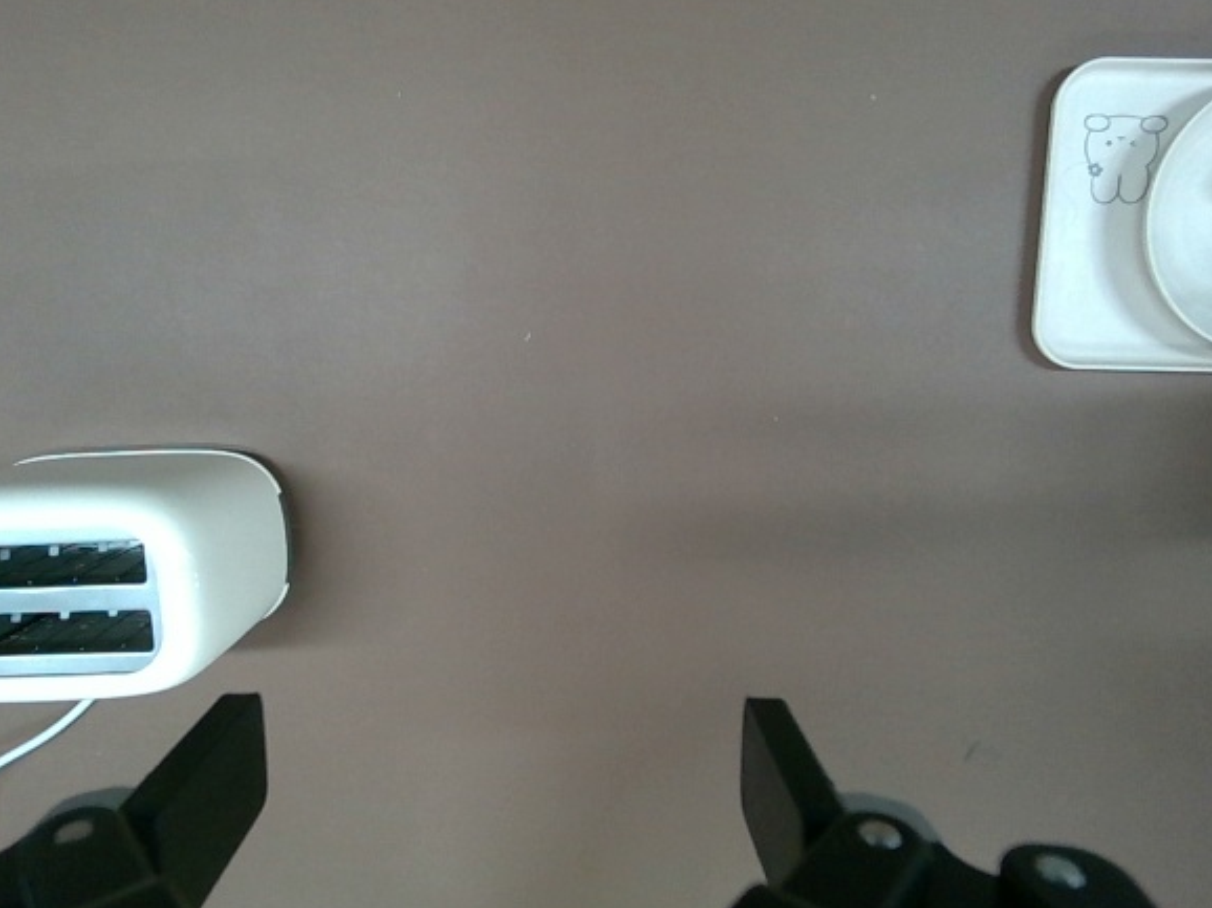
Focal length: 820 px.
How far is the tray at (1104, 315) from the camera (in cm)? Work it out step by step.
Physical span ≈ 22.4 cm
Edge pixels: (1124, 59), (1124, 370)
Span in the image = 370 − 59 = 311 px
Depth = focal length × physical span / span in the image = 820 × 22.4 / 311 = 59.1 cm
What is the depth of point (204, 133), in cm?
59.1
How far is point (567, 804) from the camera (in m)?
0.649
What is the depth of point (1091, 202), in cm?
59.3
